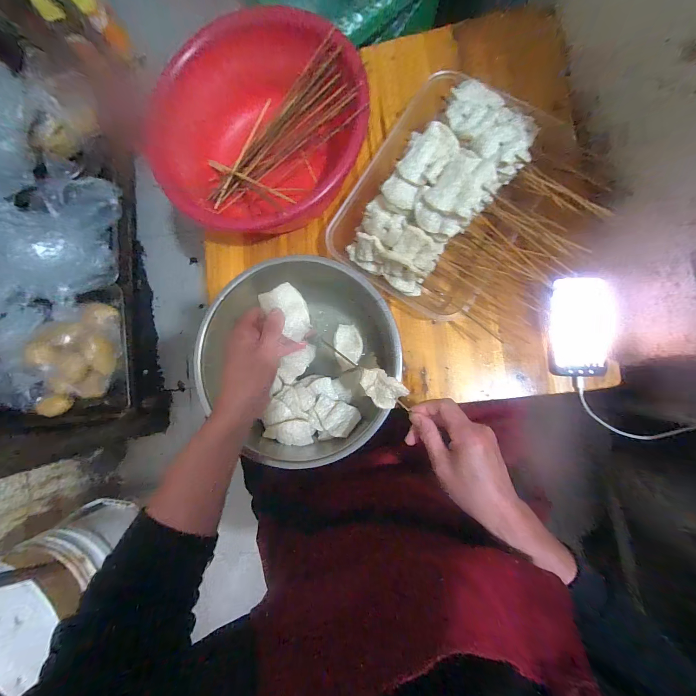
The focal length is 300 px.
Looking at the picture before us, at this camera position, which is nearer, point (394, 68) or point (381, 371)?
point (381, 371)

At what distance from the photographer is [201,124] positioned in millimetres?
535

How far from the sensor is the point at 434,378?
515 mm

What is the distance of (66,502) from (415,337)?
4.528ft

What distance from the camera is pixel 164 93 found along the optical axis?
0.483 meters

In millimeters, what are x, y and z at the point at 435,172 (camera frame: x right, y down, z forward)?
(111, -223, 378)

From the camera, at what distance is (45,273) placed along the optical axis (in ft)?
3.106

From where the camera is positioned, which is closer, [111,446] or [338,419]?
[338,419]

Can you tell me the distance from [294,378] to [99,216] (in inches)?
36.57

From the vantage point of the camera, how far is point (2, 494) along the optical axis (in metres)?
0.895

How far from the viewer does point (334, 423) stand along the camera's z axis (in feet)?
1.518

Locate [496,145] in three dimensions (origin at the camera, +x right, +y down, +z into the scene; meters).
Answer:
(0.191, -0.260, 0.382)

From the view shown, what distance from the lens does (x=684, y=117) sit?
1.120 feet

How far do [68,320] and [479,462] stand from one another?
1280 millimetres

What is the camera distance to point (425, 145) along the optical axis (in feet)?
1.237

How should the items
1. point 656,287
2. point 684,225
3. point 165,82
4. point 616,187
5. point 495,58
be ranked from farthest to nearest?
point 495,58 > point 165,82 > point 616,187 > point 656,287 > point 684,225

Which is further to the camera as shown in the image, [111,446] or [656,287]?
[111,446]

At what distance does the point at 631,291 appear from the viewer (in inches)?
17.06

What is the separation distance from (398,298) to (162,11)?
88.25 inches

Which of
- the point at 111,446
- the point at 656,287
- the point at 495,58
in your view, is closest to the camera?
the point at 656,287

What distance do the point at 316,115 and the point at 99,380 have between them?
103.4 cm

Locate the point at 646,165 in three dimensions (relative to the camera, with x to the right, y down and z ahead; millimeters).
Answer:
(392, -240, 391)

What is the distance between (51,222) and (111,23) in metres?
0.958
